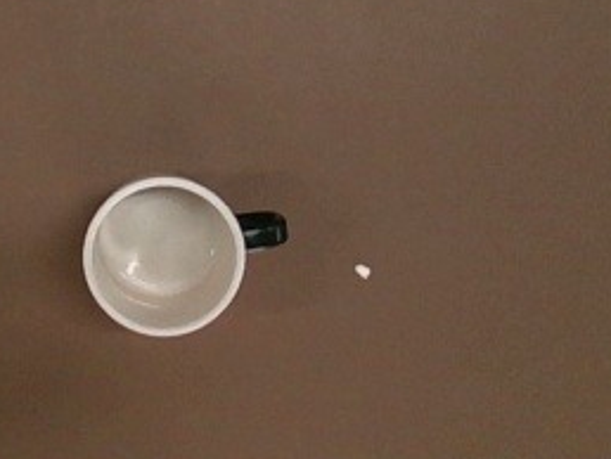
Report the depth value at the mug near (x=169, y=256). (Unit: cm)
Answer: 62.1 cm
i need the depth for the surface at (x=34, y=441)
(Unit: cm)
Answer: 62.3 cm
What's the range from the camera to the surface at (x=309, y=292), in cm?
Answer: 64.3 cm
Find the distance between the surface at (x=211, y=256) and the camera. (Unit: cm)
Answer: 62.3 cm
